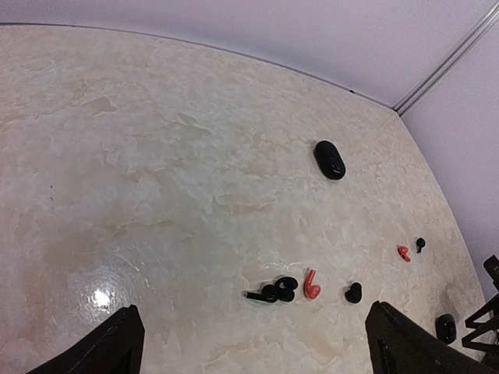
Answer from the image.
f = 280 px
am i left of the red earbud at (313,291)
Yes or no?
Yes
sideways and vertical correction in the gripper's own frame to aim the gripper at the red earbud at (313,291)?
Right: 6.5 centimetres / down: 12.9 centimetres
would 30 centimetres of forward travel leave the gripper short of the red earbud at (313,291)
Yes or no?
No
